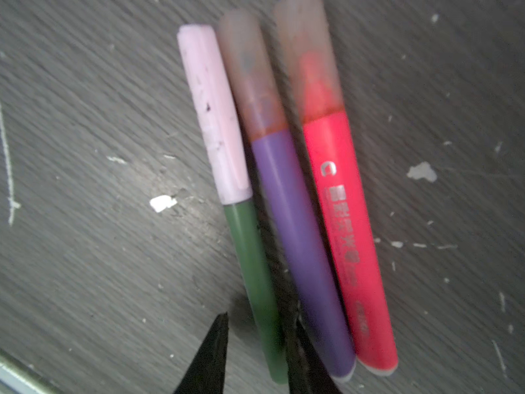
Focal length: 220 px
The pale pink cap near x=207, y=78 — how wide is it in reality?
Maybe 0.013 metres.
